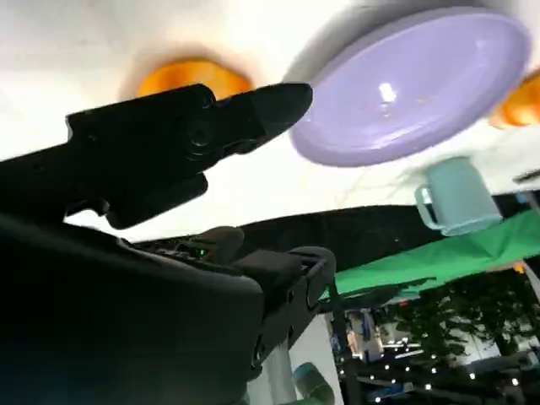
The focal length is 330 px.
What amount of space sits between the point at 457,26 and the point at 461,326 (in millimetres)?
4561

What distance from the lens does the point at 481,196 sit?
44.1 cm

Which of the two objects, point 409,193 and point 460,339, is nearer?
point 409,193

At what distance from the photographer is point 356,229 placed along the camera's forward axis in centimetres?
93.7

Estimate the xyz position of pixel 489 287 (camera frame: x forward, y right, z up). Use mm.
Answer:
(3722, 2494, -930)

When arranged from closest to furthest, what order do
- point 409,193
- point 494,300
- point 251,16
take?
point 251,16, point 409,193, point 494,300

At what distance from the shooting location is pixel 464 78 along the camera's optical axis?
291 millimetres

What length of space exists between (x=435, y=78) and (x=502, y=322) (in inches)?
172.61

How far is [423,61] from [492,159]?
313mm

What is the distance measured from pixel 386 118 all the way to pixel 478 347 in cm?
453.5

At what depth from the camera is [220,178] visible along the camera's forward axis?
41.0cm

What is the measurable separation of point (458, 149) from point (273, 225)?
547mm

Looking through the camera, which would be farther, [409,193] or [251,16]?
[409,193]

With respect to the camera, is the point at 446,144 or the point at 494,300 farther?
the point at 494,300

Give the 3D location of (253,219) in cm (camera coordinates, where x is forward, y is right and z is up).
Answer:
(57.5, -2.9, -2.4)

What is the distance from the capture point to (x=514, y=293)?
3561 mm

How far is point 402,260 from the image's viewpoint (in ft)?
3.003

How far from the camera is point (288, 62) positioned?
0.828 feet

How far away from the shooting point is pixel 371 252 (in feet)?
2.991

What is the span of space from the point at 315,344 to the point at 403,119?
210.4 cm

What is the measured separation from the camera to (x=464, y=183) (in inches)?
17.72

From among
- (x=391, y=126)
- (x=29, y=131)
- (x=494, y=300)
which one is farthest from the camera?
(x=494, y=300)

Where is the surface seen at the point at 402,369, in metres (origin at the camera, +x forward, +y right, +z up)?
(4.596, 1.857, -2.308)
